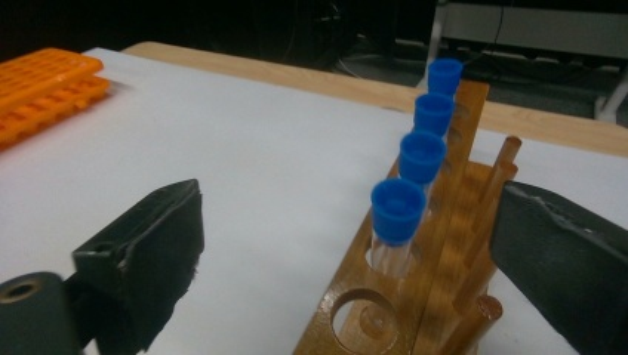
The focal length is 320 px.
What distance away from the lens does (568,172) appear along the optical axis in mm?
274

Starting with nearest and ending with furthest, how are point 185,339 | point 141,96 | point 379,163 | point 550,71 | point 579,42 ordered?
point 185,339 → point 379,163 → point 141,96 → point 579,42 → point 550,71

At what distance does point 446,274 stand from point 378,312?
0.168ft

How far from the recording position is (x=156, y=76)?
18.75 inches

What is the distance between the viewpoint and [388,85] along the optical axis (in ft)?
1.48

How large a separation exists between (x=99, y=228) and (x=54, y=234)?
37mm

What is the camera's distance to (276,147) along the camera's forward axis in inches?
12.95

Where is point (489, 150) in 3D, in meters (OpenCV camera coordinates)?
(0.166, -0.025, 0.303)

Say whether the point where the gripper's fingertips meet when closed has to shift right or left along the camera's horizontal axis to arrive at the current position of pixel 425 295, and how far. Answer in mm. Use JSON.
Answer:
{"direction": "right", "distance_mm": 32}

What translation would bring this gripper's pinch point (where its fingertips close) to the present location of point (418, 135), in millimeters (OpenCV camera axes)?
(30, -22, 6)

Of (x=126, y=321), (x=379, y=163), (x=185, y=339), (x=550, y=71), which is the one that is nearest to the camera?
(x=126, y=321)

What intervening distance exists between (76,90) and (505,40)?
162.7 cm

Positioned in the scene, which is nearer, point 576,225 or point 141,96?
point 576,225

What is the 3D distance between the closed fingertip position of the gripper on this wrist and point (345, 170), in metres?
0.18

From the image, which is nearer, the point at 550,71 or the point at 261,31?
the point at 261,31

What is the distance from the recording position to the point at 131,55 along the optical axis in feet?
1.79

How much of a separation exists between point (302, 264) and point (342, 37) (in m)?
1.95

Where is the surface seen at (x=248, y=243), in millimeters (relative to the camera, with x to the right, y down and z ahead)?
(-49, 50, 242)

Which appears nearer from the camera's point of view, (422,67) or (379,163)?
(379,163)

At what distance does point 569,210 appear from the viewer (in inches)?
2.68

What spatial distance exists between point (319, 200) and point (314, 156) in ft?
0.19

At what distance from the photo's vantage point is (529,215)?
72mm

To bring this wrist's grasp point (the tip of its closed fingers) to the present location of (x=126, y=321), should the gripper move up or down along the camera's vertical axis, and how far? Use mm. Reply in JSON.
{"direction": "down", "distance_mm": 21}

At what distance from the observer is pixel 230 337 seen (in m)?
0.19

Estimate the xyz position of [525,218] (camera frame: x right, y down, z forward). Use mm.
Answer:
(49, 10, 74)

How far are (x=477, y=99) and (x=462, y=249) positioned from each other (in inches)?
3.88

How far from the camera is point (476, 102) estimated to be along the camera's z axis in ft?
0.68
